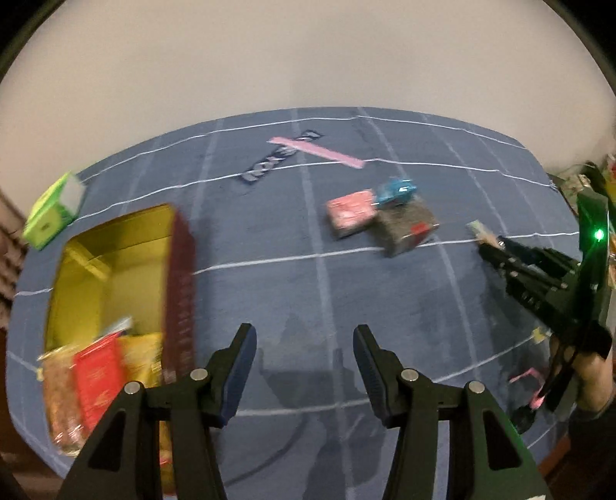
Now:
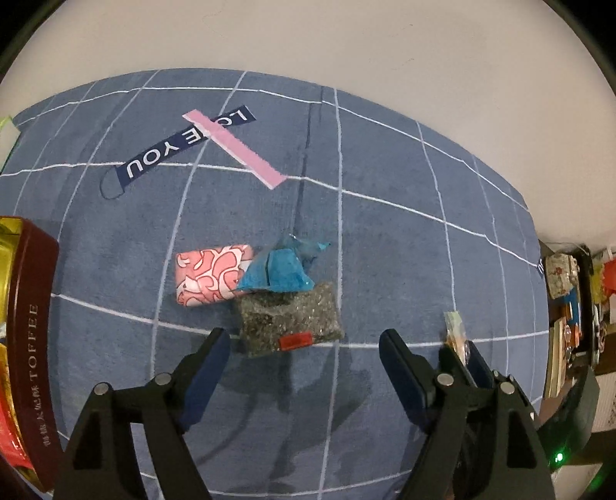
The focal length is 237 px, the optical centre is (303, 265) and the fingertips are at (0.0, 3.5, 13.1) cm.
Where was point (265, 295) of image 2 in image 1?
[391, 210]
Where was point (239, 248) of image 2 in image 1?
[366, 190]
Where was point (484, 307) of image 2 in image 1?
[518, 215]
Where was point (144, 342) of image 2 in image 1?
[310, 273]
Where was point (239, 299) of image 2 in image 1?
[379, 214]
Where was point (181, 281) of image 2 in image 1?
[337, 214]
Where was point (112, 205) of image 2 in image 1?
[246, 198]
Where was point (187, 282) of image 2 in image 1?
[343, 213]
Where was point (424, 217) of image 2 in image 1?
[454, 168]
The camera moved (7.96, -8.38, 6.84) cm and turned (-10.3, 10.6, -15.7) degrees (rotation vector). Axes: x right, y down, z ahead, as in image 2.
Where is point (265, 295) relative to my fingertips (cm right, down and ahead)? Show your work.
In image 1: (391, 210)
Lens distortion: small
With the camera's turn undone = (391, 210) rotated by (10.3, -10.6, 15.7) degrees = (364, 188)
Parallax in y = 188 − 295 = -107 px
Pixels from centre = 188 − 265 = -77 px
Depth = (focal length × move down − pixels from centre × move ahead) ÷ parallax = (237 × (-8.38) − (-77) × 6.84) ÷ (-107) = (-1986.06 − (-526.68)) ÷ (-107) = -1459.38 ÷ (-107) = 13.6 cm
Right of the camera = (x − centre x) × depth ÷ focal length = (265 − 303) × 13.6 ÷ 237 = -2.2 cm
Down from the camera = (y − centre y) × depth ÷ focal length = (295 − 265) × 13.6 ÷ 237 = 1.7 cm
From the fingertips = (right, down, depth) − fingertips = (-2.2, 1.7, 13.6) − (0.0, 3.5, 13.1) = (-2.2, -1.8, 0.5) cm
Would the fingertips close on that exact spot? maybe
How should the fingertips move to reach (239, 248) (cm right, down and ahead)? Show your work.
In image 1: (366, 190)
Lens distortion: too large to triangulate
Depth ≈ 13.5 cm
Right of the camera = (x − centre x) × depth ÷ focal length = (239 − 303) × 13.5 ÷ 237 = -3.6 cm
Down from the camera = (y − centre y) × depth ÷ focal length = (248 − 265) × 13.5 ÷ 237 = -1.0 cm
From the fingertips = (right, down, depth) − fingertips = (-3.6, -1.0, 13.5) − (0.0, 3.5, 13.1) = (-3.6, -4.5, 0.4) cm
Would the fingertips close on that exact spot? no
